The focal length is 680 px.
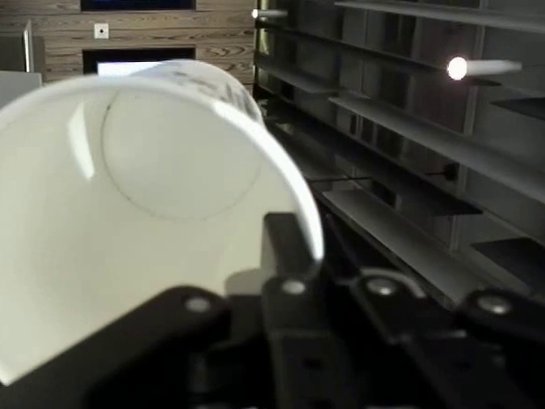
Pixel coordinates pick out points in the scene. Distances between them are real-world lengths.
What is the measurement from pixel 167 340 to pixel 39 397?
23 mm

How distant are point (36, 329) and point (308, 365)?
0.100m

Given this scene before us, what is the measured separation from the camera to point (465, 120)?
10.003 ft

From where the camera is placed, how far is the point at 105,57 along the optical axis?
356.9 centimetres

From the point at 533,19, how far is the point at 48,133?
2.645 m

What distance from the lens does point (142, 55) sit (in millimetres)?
3678

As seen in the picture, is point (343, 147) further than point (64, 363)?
Yes

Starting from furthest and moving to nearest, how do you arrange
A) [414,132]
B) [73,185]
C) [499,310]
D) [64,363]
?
1. [414,132]
2. [73,185]
3. [499,310]
4. [64,363]

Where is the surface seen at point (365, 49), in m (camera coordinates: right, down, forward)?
(0.481, -0.821, 3.683)

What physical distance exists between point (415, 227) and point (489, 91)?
0.685 meters

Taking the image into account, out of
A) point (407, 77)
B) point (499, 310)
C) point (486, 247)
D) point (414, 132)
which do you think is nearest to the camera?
point (499, 310)

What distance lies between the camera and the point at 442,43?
125.47 inches

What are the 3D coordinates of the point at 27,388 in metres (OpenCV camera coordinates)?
(-0.035, 0.026, 0.094)

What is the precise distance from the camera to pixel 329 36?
396.6cm

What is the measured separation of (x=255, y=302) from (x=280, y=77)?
12.822 feet

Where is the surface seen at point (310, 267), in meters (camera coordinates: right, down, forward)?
(0.007, 0.013, 0.140)

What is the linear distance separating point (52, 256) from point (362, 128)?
3667mm

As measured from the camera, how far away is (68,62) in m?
3.468

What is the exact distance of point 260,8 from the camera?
3.967 m

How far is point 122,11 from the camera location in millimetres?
3529

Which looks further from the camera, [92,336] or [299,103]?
[299,103]

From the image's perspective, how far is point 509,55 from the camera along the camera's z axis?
2.821 m

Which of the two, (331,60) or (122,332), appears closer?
(122,332)
